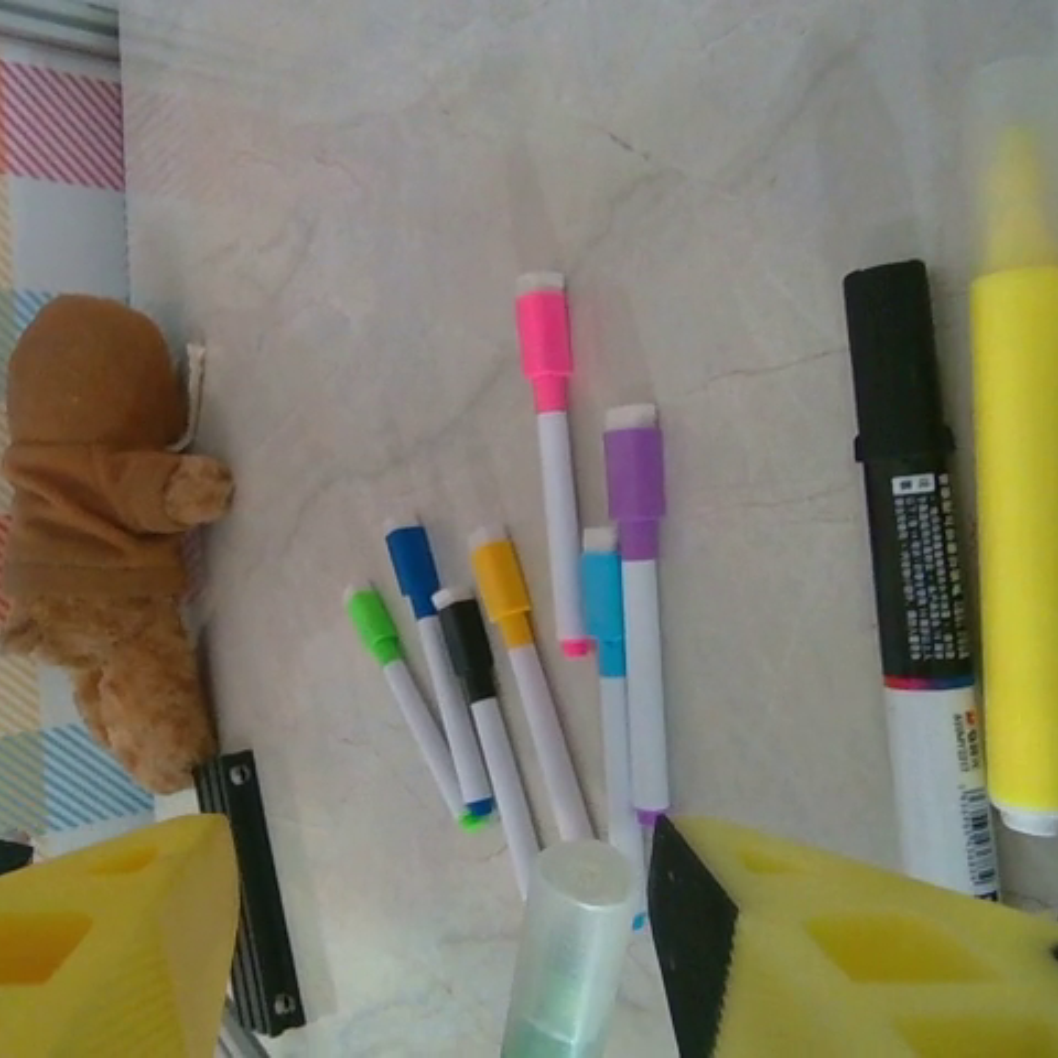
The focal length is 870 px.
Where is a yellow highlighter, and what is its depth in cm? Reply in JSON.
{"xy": [1030, 532], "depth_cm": 14.8}
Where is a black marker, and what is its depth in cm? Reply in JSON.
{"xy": [902, 508], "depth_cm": 16.4}
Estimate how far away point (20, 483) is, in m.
0.502
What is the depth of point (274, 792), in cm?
47.8
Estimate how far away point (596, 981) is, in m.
0.124
